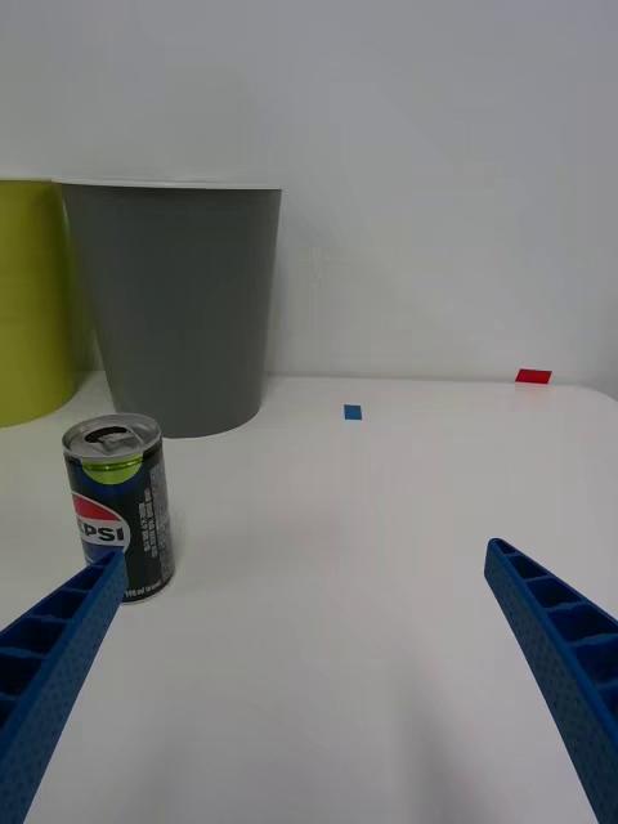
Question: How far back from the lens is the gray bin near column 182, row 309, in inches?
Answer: 16.9

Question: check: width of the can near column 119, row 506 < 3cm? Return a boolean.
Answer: False

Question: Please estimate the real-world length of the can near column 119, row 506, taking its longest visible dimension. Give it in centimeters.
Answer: 11.3

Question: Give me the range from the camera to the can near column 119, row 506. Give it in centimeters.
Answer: 27.0

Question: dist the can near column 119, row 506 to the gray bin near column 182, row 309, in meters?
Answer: 0.211

